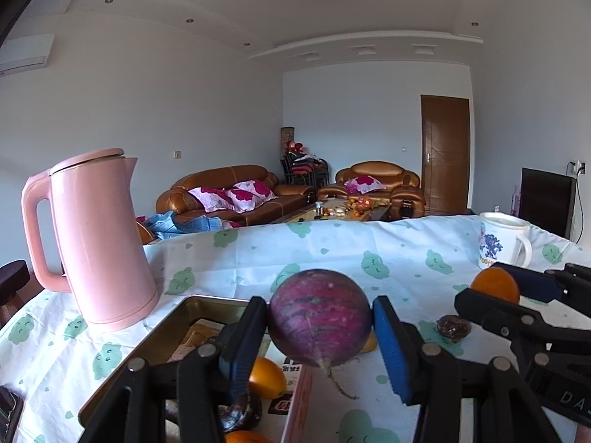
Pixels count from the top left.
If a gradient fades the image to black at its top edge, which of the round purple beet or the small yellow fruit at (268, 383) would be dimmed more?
the round purple beet

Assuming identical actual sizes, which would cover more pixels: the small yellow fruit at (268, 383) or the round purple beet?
the round purple beet

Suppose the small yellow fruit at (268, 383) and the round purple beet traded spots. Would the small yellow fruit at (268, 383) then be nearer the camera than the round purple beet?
yes

